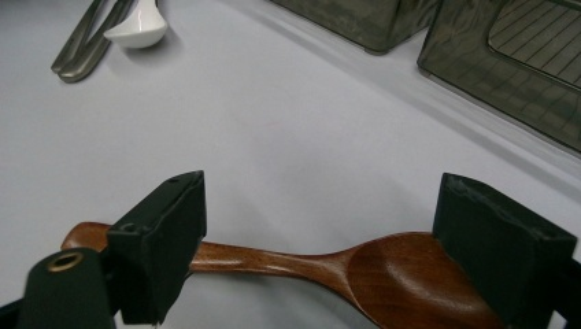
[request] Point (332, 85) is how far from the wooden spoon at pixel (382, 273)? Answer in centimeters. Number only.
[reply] 12.6
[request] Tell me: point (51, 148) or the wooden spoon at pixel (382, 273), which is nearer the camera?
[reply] wooden spoon at pixel (382, 273)
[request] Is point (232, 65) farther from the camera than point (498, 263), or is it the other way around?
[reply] point (232, 65)
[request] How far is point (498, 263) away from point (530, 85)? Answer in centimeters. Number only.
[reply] 13.2
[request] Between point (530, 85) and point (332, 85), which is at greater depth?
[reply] point (332, 85)
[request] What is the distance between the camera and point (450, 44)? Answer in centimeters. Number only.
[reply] 17.5
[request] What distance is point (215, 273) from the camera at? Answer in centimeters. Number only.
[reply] 12.2
